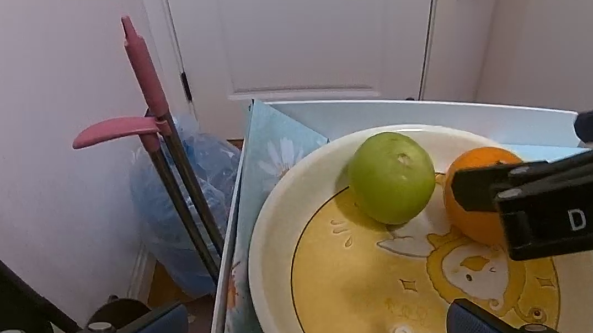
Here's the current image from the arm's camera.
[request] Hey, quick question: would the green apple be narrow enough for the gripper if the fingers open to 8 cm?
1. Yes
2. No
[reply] 1
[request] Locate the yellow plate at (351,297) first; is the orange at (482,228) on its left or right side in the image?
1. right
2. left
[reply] 1
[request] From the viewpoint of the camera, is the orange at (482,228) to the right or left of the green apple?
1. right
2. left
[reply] 1
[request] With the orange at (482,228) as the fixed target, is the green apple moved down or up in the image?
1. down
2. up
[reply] 1
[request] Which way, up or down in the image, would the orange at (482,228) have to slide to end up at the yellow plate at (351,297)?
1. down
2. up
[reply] 1
